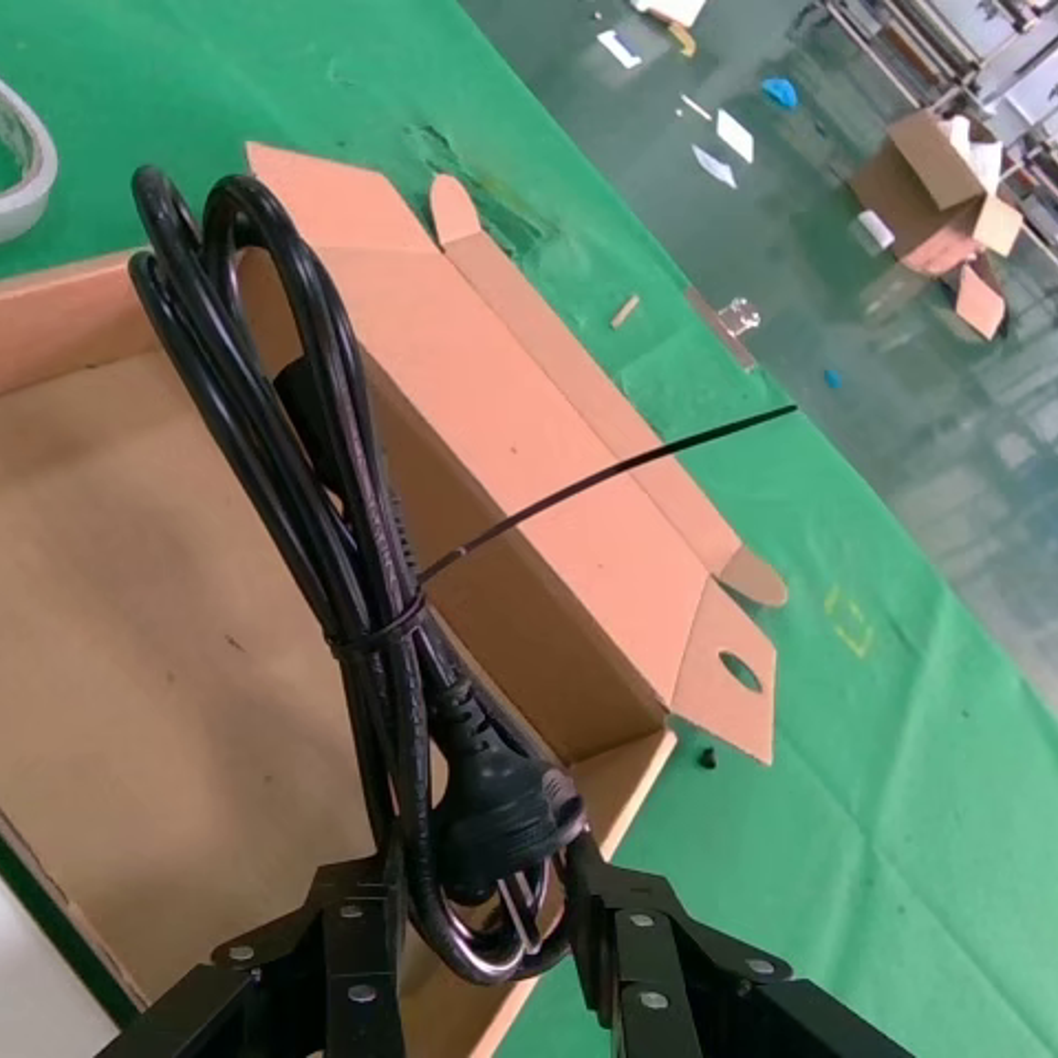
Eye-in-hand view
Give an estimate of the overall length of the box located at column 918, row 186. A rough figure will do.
approximately 2 feet
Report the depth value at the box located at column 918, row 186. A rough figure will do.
approximately 12 feet
